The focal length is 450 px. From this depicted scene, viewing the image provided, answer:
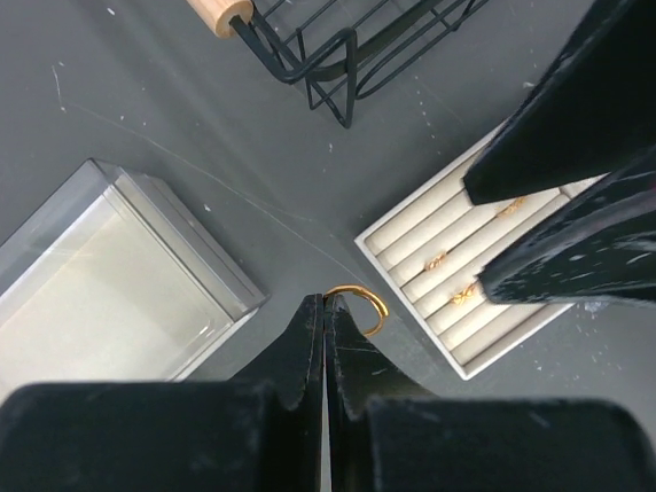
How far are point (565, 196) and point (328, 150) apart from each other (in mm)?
183

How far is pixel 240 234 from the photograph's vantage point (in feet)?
1.212

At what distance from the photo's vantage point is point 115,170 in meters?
0.293

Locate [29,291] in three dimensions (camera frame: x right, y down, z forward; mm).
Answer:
(-222, 34, 327)

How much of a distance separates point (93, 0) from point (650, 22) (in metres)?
0.419

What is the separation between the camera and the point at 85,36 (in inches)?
14.83

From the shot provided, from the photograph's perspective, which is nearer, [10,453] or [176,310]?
[10,453]

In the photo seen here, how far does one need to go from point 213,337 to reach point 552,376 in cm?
26.2

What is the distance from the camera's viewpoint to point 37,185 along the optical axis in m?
0.384

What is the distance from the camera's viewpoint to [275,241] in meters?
0.367

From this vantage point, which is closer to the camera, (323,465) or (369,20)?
(323,465)

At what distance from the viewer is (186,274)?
26.6cm

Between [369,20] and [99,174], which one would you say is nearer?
[99,174]

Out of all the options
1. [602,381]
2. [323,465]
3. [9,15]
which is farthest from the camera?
[9,15]

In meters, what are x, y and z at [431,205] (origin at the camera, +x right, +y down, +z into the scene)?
(0.078, -0.030, 0.340)

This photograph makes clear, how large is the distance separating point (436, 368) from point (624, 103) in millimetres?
279

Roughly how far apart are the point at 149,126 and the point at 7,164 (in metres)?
0.135

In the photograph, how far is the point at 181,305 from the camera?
0.327 meters

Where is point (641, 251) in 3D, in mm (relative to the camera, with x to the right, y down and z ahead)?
(67, 1, 96)

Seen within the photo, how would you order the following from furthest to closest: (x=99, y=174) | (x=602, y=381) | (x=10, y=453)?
(x=602, y=381), (x=99, y=174), (x=10, y=453)

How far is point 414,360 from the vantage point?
0.360 metres

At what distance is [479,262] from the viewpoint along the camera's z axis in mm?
338

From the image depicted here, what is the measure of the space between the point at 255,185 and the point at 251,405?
1.123ft
